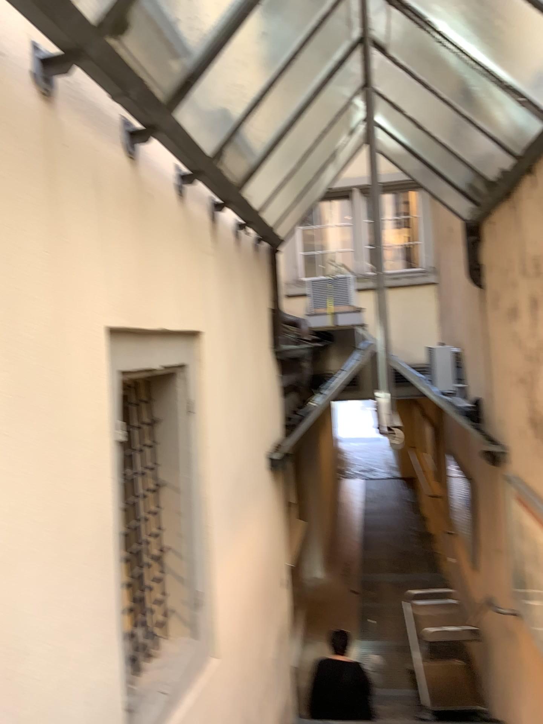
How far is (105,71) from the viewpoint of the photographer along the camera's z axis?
5.94ft

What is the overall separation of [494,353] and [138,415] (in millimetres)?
2797

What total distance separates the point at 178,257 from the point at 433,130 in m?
1.85

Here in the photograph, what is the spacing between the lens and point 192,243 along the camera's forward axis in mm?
3014

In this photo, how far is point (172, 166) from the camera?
273cm

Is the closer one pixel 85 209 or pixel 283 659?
pixel 85 209

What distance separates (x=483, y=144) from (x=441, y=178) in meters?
1.00

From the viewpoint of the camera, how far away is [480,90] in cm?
282

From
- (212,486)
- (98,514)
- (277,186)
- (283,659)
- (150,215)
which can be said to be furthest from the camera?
(283,659)

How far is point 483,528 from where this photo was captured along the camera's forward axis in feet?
15.4

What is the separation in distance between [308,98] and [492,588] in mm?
3714

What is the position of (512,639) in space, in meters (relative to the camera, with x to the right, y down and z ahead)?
(1.63, 1.90, 4.11)

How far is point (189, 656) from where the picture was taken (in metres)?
2.91

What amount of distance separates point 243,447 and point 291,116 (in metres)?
2.04

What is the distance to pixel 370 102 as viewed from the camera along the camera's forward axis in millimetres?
3729

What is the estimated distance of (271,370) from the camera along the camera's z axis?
4.98 metres

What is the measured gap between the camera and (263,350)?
4.70 meters

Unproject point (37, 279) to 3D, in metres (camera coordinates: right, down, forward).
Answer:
(-0.62, -0.21, 1.59)

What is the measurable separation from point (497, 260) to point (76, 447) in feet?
11.1

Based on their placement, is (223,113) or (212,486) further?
(212,486)

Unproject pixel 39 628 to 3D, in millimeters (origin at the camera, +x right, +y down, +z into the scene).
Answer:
(-596, 686, 1543)

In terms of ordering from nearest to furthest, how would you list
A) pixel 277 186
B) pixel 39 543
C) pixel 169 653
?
1. pixel 39 543
2. pixel 169 653
3. pixel 277 186

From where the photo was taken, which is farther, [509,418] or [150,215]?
[509,418]
